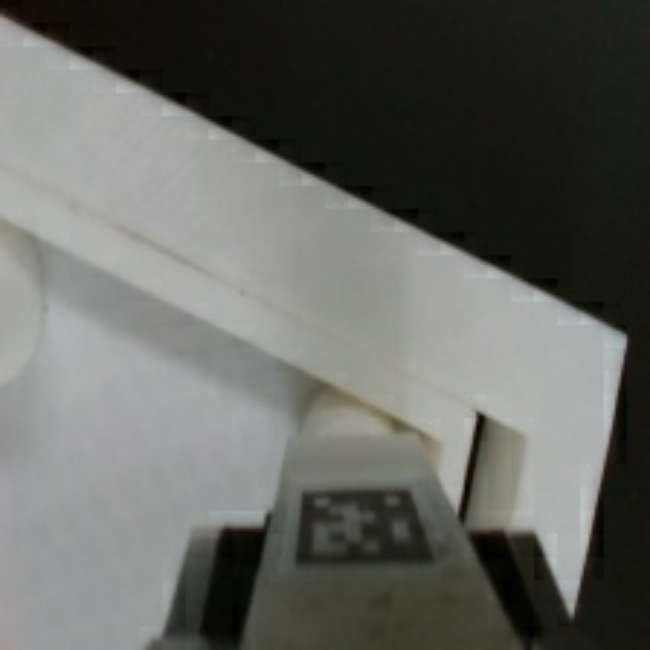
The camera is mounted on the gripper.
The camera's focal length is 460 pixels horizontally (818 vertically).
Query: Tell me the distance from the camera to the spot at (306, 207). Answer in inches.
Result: 4.4 in
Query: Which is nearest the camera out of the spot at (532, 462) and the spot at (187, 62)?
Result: the spot at (532, 462)
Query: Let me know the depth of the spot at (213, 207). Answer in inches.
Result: 4.4 in
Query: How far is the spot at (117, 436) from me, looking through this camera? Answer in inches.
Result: 5.7 in
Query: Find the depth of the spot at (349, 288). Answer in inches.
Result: 4.4 in
